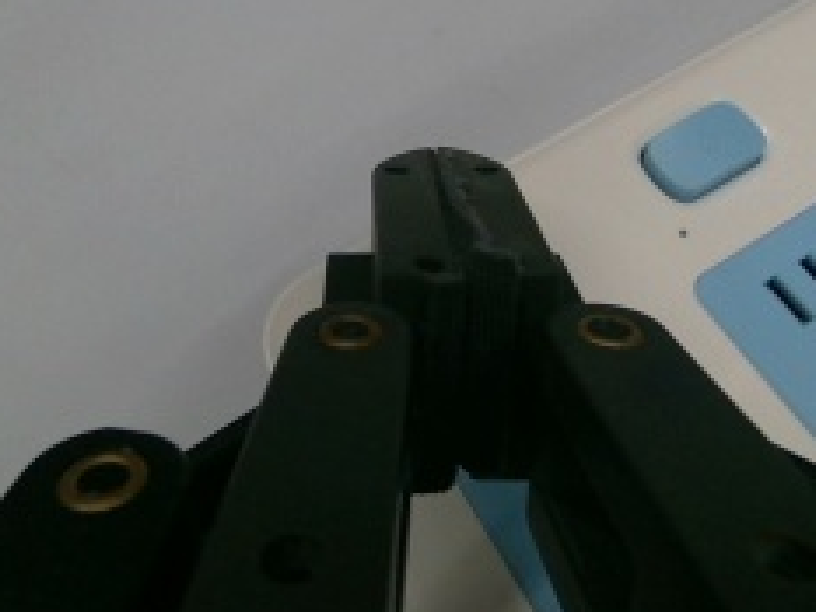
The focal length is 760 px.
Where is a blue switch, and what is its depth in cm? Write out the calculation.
Location: (709, 148)
Opposite edges: (684, 118), (723, 184)
Apparent span = √((723 - 684)² + (184 - 118)²) = 77 px
Actual span ≈ 1.2 cm
Distance from the camera = focal length · actual span / apparent span = 760 · 1.2 / 77 = 11.8 cm
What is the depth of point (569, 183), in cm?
11.7
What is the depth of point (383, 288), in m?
0.082
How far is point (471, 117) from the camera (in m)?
0.160
